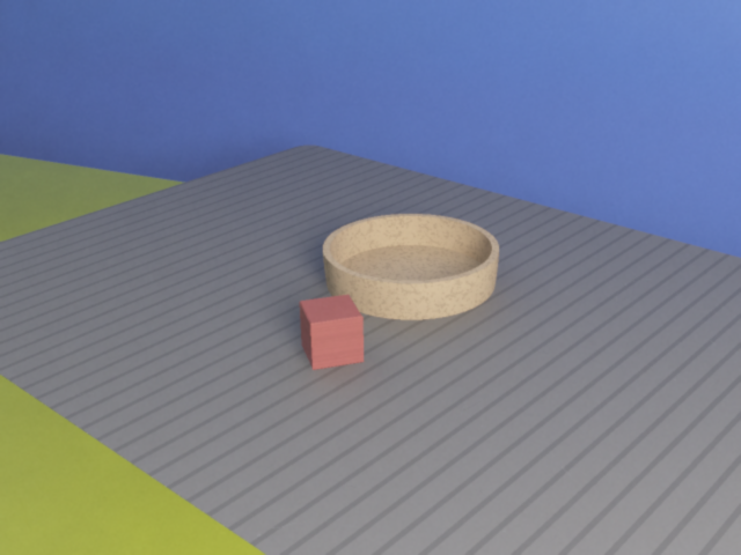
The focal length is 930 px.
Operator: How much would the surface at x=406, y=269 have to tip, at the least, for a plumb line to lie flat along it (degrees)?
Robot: 90 degrees
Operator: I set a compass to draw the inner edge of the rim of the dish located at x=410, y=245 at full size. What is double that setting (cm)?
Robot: 10.4 cm
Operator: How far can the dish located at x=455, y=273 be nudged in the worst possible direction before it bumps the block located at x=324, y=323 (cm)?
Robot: 2.9 cm
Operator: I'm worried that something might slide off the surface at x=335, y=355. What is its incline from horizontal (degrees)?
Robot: 90 degrees
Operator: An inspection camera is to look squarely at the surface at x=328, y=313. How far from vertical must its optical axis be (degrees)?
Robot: 0 degrees
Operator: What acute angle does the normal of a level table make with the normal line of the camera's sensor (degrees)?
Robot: 65 degrees
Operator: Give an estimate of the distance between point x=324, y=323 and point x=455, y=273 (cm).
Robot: 14.0 cm
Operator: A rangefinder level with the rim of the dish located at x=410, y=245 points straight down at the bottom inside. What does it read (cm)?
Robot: 2.1 cm
